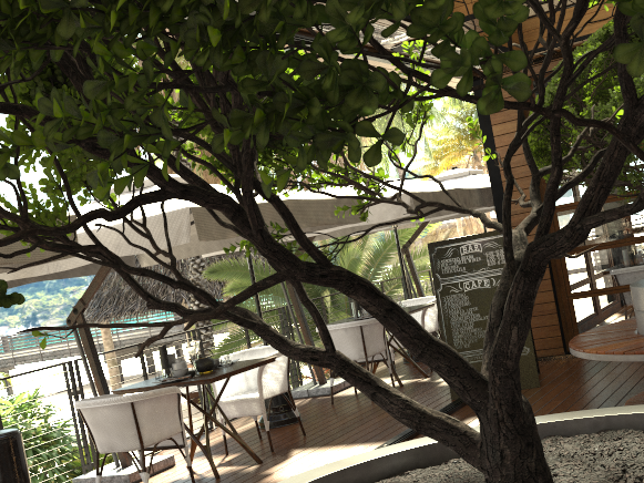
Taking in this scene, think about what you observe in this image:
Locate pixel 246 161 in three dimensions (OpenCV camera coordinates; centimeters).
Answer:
(-12, -13, 161)

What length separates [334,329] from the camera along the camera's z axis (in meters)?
9.48

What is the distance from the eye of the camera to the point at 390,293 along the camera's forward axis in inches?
657

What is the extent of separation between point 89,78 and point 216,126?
0.24 m

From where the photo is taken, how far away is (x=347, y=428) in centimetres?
815

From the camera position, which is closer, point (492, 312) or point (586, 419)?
point (492, 312)

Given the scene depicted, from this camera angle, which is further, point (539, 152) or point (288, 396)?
point (288, 396)

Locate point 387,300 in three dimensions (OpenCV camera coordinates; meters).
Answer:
(0.13, 0.12, 1.90)

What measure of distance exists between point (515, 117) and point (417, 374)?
2920 millimetres

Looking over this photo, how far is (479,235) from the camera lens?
889 cm

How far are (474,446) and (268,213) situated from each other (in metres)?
4.72

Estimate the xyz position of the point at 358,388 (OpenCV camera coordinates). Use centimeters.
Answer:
(8, 32, 212)

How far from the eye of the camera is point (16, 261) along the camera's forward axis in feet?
14.8

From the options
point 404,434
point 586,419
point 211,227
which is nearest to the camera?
point 586,419

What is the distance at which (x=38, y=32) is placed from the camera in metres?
0.86

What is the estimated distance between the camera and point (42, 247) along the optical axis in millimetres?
2187

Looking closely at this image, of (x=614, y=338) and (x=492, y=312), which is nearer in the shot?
(x=492, y=312)

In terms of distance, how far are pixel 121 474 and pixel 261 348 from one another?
1.64 metres

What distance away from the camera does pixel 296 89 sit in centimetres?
86

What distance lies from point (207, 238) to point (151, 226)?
36 centimetres

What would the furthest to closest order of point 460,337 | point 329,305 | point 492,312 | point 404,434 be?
1. point 329,305
2. point 460,337
3. point 404,434
4. point 492,312

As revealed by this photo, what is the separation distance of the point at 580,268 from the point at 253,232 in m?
8.70

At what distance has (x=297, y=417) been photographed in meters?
8.12
